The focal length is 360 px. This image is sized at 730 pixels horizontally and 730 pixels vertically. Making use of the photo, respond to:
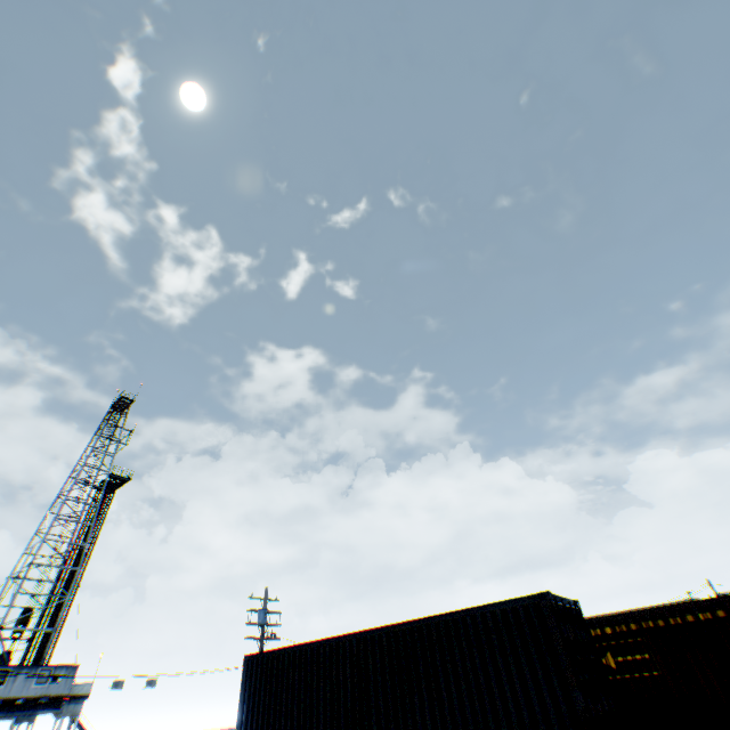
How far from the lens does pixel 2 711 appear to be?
28625 millimetres

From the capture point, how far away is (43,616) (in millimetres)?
34281

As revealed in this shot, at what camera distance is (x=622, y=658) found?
520 inches

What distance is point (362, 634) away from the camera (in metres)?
11.7

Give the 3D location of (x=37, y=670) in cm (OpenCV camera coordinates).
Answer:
(-2438, 2269, 2714)

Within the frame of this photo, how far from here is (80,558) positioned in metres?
38.1

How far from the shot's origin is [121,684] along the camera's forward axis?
98.4 ft

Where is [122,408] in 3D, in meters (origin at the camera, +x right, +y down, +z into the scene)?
(-31.02, 5.62, 46.72)

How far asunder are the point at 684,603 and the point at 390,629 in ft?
34.8

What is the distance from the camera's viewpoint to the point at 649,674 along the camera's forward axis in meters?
12.6

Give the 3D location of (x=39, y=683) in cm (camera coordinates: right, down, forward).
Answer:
(-2401, 2350, 2691)

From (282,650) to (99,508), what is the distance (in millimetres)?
35904

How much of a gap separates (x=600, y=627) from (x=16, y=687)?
38.2 metres

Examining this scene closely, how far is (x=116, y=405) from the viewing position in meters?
46.3

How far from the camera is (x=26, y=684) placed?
26422 mm

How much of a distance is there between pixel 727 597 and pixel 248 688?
17156 millimetres
